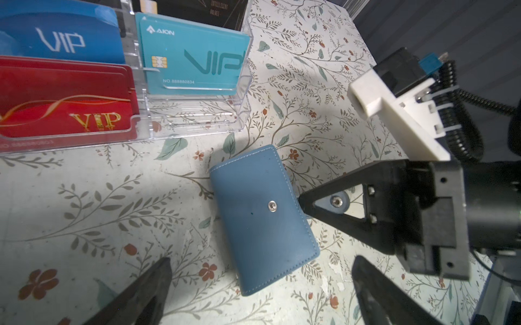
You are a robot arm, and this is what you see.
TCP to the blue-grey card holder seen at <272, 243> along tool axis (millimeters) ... 48
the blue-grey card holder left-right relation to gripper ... right
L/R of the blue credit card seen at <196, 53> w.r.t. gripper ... left
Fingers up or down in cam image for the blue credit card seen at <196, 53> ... up
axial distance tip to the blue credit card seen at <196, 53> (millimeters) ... 123
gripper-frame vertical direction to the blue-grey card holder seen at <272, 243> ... down
